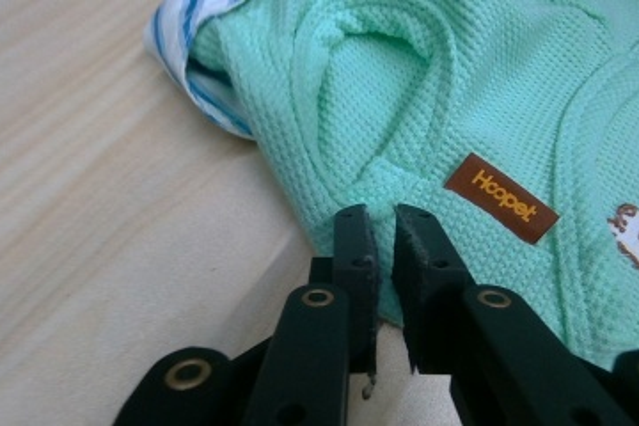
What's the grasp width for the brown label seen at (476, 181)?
11 mm
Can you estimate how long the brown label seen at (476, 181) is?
31 mm
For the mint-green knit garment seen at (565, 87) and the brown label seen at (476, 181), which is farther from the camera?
the mint-green knit garment
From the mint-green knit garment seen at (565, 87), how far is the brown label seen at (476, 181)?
69 mm
